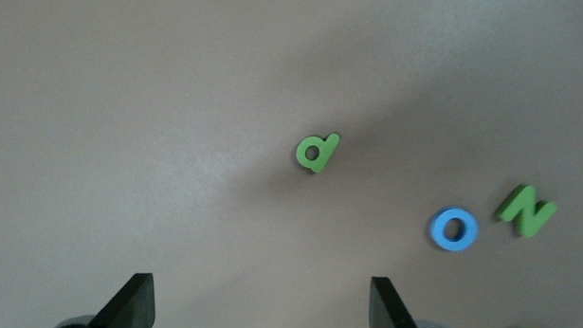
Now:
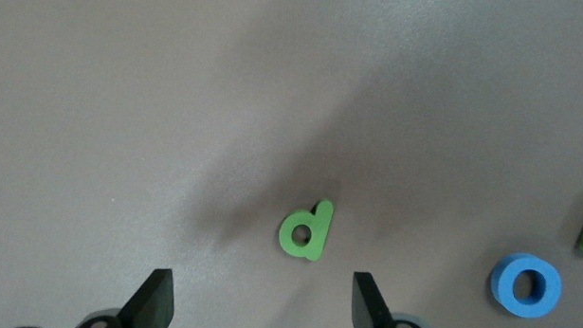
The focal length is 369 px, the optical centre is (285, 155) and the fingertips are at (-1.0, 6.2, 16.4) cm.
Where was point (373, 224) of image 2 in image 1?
[363, 158]
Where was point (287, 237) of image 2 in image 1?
[302, 151]
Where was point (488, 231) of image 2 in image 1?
[439, 187]
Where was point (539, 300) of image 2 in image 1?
[460, 239]
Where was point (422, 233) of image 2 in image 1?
[394, 175]
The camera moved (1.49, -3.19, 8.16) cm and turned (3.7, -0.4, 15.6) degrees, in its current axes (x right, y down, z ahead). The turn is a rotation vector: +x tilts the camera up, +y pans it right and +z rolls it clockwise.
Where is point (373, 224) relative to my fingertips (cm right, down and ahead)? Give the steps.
In image 1: (363, 158)
Lens distortion: small
Corrected for the turn = (363, 158) rotated by (-3.7, 0.4, -15.6) degrees = (367, 160)
Shift in y = 160 - 224 = -64 px
Pixels from centre = 160 - 155 = 5 px
Depth = (focal length · move down - pixels from centre · move ahead) / shift = (369 · (-3.19) - 5 · 8.16) / (-64) = (-1177.11 - 40.8) / (-64) = -1217.91 / (-64) = 19.0 cm
Right of the camera = (x - centre x) · depth / focal length = (373 - 285) · 19.0 / 369 = 4.5 cm
Down from the camera = (y - centre y) · depth / focal length = (224 - 155) · 19.0 / 369 = 3.6 cm
From the fingertips = (right, down, depth) - fingertips = (4.5, 3.6, 19.0) - (-1.0, 6.2, 16.4) = (5.5, -2.6, 2.6) cm
Is that point where the fingertips would close? no
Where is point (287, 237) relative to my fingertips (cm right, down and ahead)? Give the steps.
In image 1: (302, 151)
Lens distortion: small
Corrected for the turn = (302, 151) rotated by (-3.7, 0.4, -15.6) degrees = (306, 170)
Shift in y = 170 - 237 = -67 px
Pixels from centre = 170 - 155 = 15 px
Depth = (focal length · move down - pixels from centre · move ahead) / shift = (369 · (-3.19) - 15 · 8.16) / (-67) = (-1177.11 - 122.4) / (-67) = -1299.51 / (-67) = 19.4 cm
Right of the camera = (x - centre x) · depth / focal length = (287 - 285) · 19.4 / 369 = 0.1 cm
Down from the camera = (y - centre y) · depth / focal length = (237 - 155) · 19.4 / 369 = 4.3 cm
From the fingertips = (right, down, depth) - fingertips = (0.1, 4.3, 19.4) - (-1.0, 6.2, 16.4) = (1.1, -1.9, 3.0) cm
Is that point where the fingertips would close? no
